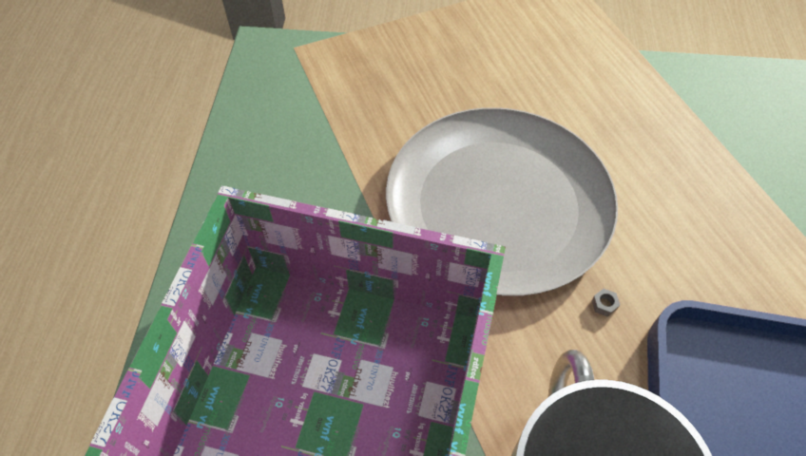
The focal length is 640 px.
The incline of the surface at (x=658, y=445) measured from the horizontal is 88°.
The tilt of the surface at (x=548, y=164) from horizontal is 2°.
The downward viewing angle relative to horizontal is 57°.
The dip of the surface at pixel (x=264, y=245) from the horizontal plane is 90°.
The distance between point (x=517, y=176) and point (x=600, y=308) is 0.13 metres.
